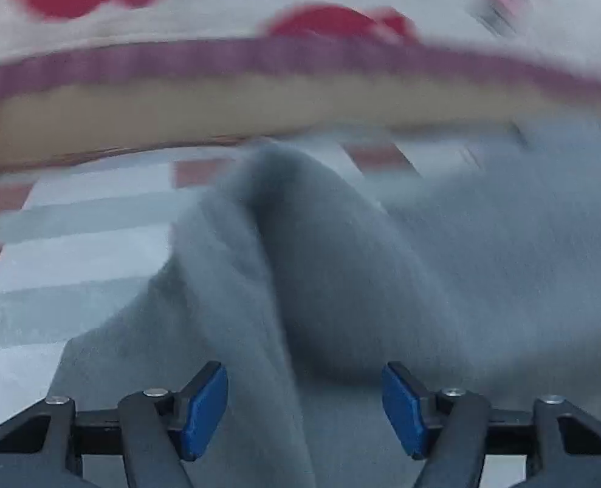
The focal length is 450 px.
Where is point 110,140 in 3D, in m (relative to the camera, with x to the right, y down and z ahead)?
(-0.225, -0.126, 0.504)

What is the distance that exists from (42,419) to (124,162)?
460mm

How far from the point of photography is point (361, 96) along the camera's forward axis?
546mm

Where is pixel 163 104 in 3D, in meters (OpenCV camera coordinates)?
(-0.157, -0.163, 0.496)

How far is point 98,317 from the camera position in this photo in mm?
299

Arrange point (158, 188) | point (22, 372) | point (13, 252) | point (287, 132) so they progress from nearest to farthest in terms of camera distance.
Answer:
point (22, 372) → point (13, 252) → point (158, 188) → point (287, 132)

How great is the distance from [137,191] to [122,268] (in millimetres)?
127

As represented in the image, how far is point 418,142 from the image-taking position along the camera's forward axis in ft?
1.871

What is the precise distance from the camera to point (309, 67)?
1.668 feet

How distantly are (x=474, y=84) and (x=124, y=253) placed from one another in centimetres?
48.4

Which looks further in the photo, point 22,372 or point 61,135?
point 61,135

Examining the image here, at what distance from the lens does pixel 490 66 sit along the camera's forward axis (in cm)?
54.9

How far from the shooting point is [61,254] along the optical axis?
35.9 cm

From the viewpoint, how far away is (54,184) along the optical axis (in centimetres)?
45.9

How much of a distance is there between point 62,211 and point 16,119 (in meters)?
0.162

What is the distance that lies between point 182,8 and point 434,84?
12.74 inches

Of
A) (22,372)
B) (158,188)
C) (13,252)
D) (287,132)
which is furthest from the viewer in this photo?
(287,132)

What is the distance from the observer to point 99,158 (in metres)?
0.510

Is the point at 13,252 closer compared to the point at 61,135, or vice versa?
the point at 13,252

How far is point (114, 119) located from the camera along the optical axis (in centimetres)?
49.1

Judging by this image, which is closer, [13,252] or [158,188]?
[13,252]

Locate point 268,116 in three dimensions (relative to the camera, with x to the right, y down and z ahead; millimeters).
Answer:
(-38, -154, 536)

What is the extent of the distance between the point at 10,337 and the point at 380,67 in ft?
1.590
